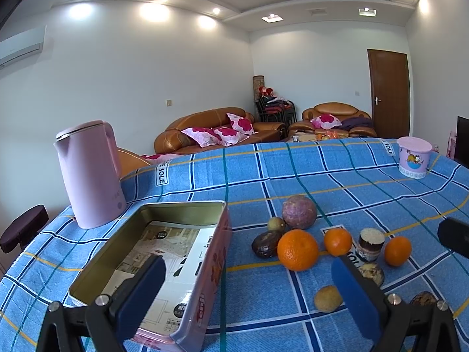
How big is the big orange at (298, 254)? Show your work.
Real span ≈ 4.6 cm
Edges: (298, 229), (298, 271)
Apparent span = 271 − 229 = 42 px
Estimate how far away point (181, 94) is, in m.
2.552
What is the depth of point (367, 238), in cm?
20.0
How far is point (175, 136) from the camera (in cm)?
227.0
